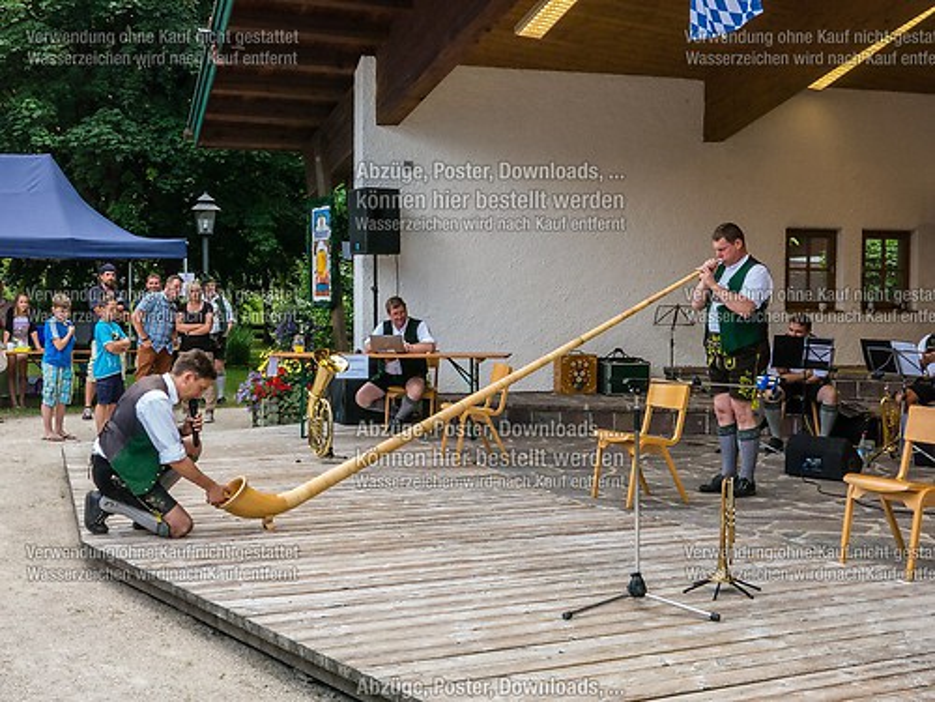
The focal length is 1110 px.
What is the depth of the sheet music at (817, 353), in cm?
900.8
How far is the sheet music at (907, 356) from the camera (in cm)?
818.0
